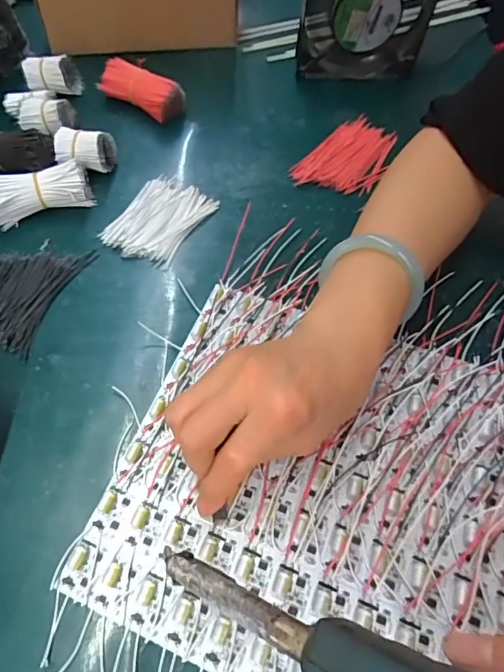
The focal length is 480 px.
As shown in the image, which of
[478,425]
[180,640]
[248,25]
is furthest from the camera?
[248,25]

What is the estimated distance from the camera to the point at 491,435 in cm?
32.3

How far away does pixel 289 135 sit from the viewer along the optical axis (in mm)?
494

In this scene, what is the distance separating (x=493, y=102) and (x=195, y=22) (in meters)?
0.344

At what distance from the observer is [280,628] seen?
0.172 m

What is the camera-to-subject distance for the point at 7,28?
47.5 centimetres

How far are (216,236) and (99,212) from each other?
108mm

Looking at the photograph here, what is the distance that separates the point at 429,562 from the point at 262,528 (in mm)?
95

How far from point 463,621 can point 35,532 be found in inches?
9.63

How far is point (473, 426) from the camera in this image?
0.328 m

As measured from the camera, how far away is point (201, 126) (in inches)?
19.30

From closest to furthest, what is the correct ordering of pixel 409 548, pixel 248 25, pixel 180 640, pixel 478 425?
pixel 180 640 → pixel 409 548 → pixel 478 425 → pixel 248 25

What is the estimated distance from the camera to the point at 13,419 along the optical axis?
0.991 feet

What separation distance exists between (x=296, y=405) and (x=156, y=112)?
36.5 centimetres

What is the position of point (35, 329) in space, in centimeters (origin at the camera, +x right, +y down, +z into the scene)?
(-16.7, -0.3, 34.0)

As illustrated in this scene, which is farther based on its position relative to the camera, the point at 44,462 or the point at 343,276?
the point at 343,276

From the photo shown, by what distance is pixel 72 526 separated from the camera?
27.0 centimetres

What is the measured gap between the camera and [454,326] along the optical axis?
14.79 inches

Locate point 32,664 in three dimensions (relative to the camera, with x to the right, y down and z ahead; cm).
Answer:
(-11.7, 17.4, 22.5)

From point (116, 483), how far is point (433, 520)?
19.2cm

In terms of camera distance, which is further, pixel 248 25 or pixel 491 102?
pixel 248 25

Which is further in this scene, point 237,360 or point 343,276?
point 343,276

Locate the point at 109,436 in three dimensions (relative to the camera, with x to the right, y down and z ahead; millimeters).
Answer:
(-98, 69, 301)
